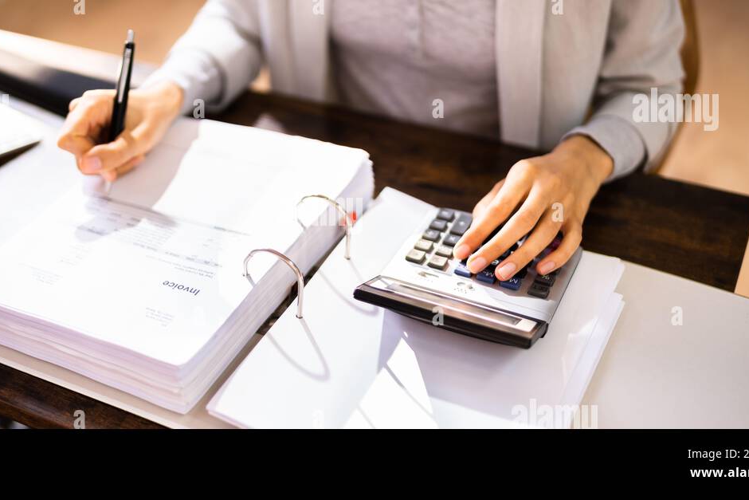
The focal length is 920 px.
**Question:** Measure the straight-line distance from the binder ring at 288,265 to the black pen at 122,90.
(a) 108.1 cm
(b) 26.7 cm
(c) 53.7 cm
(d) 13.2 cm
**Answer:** (b)

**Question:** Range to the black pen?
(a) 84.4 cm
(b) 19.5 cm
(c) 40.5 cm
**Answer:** (a)

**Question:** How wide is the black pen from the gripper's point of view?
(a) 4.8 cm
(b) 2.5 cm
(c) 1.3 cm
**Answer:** (c)

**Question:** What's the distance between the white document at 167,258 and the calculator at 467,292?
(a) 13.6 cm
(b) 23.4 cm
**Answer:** (b)

